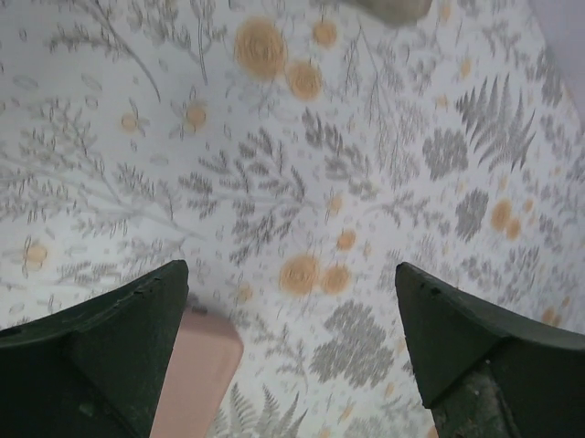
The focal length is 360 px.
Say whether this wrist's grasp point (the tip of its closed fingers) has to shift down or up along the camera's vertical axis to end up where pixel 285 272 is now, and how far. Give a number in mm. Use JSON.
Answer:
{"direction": "down", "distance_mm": 24}

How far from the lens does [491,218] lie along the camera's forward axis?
0.433 m

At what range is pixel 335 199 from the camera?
0.313 meters

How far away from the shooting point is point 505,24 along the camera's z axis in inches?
14.28

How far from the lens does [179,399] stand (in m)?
0.249

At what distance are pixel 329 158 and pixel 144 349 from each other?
227 millimetres

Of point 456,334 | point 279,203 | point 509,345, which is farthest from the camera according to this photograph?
point 279,203

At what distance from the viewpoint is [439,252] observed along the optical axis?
1.312ft

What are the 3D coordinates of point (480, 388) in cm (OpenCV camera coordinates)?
(4.3, 3.8, 8.1)

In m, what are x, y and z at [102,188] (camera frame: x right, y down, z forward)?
(-0.121, -0.022, 0.224)

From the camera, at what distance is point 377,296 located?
36.9 cm

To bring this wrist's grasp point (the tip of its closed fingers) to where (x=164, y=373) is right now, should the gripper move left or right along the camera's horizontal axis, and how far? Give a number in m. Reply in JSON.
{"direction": "left", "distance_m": 0.043}

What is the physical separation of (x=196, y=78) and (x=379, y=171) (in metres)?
0.179

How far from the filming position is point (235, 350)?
263 mm

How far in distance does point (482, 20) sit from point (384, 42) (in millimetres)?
127

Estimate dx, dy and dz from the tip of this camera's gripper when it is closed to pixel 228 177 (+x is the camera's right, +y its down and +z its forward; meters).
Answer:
(-0.046, -0.052, 0.113)

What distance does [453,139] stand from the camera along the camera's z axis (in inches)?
14.42

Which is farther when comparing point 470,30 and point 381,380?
point 381,380

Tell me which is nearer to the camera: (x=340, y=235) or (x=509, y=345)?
(x=509, y=345)

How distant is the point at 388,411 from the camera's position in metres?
0.429

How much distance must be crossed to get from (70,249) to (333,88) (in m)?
0.222

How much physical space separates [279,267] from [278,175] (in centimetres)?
7.8

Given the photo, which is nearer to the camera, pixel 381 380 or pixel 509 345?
pixel 509 345

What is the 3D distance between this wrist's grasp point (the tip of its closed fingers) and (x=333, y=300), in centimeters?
20.3

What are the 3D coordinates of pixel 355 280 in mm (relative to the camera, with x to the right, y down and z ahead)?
(60, 57, 348)

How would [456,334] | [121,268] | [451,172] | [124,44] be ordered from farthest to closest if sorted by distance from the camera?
1. [451,172]
2. [121,268]
3. [124,44]
4. [456,334]

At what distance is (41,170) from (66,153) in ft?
0.054
